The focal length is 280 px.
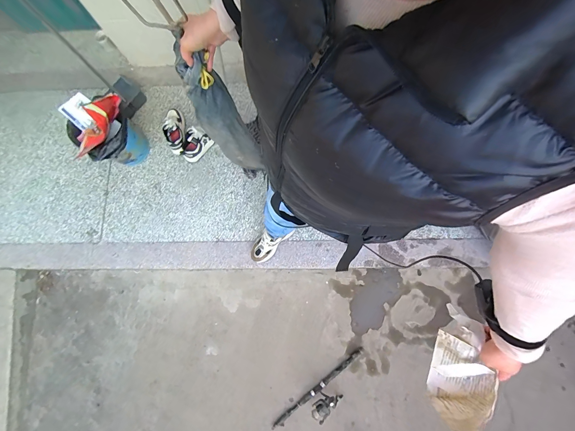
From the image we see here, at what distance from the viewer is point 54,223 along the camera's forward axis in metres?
1.356

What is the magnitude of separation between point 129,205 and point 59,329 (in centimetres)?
71.2

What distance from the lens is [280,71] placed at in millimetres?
217

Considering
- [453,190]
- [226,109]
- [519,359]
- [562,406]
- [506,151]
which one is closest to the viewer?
[506,151]

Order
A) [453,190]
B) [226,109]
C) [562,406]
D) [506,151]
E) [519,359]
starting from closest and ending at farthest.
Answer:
[506,151]
[453,190]
[519,359]
[226,109]
[562,406]

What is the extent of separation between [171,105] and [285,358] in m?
1.424

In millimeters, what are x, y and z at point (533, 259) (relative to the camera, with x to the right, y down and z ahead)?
(222, 40, 249)

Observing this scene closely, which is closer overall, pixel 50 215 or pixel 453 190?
pixel 453 190

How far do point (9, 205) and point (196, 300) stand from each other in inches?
40.57

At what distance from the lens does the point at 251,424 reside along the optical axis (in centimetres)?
128.9

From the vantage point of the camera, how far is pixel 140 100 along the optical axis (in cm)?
142.4

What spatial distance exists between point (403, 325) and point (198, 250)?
1.077 metres

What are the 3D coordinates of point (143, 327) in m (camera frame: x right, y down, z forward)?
(-0.709, 0.553, 1.361)

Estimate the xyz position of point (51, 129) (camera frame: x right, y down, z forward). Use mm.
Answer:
(-1237, -452, 1450)

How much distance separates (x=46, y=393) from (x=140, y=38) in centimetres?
178.6

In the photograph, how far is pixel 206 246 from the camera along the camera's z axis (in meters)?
1.307

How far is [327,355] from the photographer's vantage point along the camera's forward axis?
4.422 ft

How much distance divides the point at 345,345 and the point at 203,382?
0.711 meters

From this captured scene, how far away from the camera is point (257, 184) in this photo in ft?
4.473

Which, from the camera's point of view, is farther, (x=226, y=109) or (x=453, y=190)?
(x=226, y=109)

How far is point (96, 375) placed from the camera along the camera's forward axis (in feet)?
4.394

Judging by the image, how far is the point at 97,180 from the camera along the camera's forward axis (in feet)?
4.564
